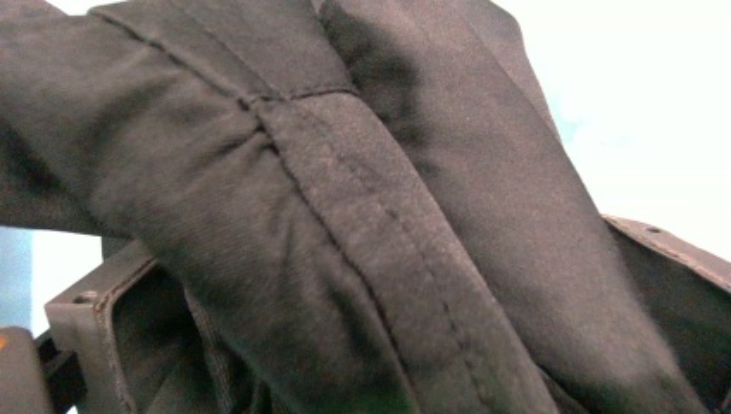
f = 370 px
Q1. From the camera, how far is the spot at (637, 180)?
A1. 16.0 cm or so.

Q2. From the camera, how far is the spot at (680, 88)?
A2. 18.2 cm or so.

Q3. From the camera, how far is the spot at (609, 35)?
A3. 18.8 cm or so.

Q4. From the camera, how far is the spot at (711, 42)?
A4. 19.5 cm or so.

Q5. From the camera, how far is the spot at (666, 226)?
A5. 15.4 cm or so.

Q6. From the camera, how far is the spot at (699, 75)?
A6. 18.7 cm or so.

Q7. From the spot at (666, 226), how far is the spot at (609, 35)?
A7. Somewhere around 10.2 cm.

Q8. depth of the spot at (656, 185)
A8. Close to 16.0 cm.

